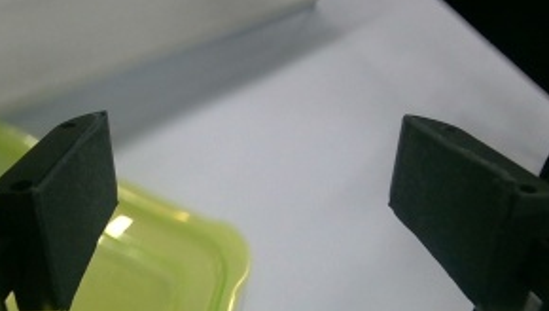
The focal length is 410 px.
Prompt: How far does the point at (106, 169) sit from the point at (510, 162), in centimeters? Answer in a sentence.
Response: Taking depth into account, the point at (510, 162) and the point at (106, 169) are 8.7 cm apart.

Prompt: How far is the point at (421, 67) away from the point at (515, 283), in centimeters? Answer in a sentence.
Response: The real-world distance between the point at (421, 67) and the point at (515, 283) is approximately 40.0 cm.

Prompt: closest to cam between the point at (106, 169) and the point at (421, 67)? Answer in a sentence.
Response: Depth-wise, of the point at (106, 169) and the point at (421, 67), the nearer is the point at (106, 169).

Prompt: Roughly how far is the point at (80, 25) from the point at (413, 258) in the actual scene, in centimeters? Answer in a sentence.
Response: The point at (80, 25) and the point at (413, 258) sit about 27.4 cm from each other.

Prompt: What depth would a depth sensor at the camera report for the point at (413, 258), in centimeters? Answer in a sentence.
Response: The camera's distance to the point at (413, 258) comes out to 30.2 cm.

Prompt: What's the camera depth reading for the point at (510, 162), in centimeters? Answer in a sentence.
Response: In this image, the depth of the point at (510, 162) is roughly 8.5 cm.

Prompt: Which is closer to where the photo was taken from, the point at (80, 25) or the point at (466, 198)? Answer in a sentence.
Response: Of the point at (80, 25) and the point at (466, 198), the shallower in depth is the point at (466, 198).

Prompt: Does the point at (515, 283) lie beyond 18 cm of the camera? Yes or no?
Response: No.

